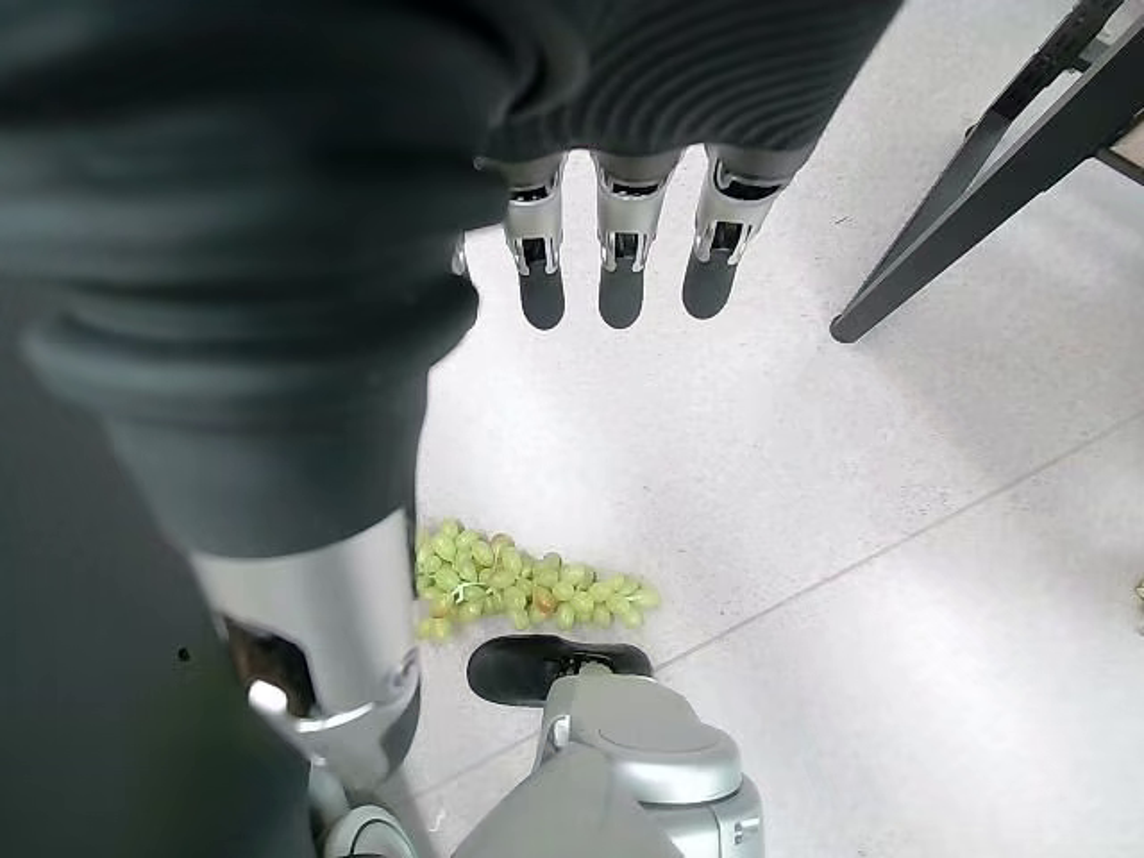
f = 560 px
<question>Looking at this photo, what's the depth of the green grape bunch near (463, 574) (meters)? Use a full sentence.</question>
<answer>From the look of it, the green grape bunch near (463, 574) is 0.586 meters from the camera.</answer>
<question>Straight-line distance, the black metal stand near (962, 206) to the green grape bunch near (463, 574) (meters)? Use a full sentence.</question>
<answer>Taking depth into account, the black metal stand near (962, 206) and the green grape bunch near (463, 574) are 0.515 meters apart.</answer>
